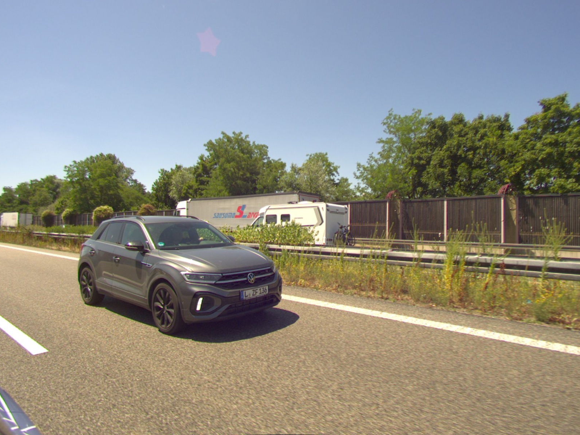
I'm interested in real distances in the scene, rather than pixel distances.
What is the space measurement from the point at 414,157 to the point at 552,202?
9799 mm

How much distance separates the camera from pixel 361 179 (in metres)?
33.9

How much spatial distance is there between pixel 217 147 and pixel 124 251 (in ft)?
124

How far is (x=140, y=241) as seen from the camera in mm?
7862

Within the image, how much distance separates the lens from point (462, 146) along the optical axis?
27.1 meters

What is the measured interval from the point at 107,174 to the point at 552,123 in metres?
76.3

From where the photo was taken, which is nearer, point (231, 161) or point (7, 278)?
point (7, 278)

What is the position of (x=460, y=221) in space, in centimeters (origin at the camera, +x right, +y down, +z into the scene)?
(1221, 27, 2611)

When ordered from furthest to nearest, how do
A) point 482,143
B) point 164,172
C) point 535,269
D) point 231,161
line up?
point 164,172
point 231,161
point 482,143
point 535,269

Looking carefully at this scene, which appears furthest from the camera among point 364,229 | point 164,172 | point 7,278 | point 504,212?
point 164,172

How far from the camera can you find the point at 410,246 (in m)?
8.43

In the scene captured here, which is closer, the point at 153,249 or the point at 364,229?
the point at 153,249

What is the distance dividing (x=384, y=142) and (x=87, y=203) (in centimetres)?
6709

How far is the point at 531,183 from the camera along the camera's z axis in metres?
27.9

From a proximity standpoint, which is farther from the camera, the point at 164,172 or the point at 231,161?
the point at 164,172

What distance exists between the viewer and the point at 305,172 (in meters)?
43.9

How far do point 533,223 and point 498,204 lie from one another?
8.21 ft

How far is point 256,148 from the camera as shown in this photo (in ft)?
161

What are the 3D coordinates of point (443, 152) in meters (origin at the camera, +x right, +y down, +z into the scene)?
(11.75, -4.86, 27.84)

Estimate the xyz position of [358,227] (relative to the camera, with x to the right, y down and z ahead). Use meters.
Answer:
(3.33, 0.46, 17.54)

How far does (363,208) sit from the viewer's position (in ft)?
57.3

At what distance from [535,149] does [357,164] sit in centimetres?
1293

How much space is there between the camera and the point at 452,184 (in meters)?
28.1
